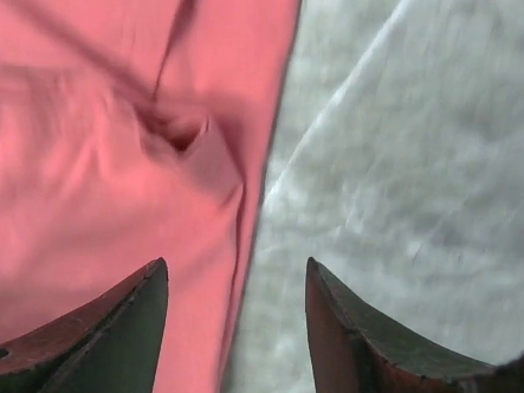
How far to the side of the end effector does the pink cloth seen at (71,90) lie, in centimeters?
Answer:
left 9 centimeters
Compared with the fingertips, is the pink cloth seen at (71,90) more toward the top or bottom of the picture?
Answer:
top
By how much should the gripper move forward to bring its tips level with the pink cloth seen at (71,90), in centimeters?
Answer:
12 centimeters
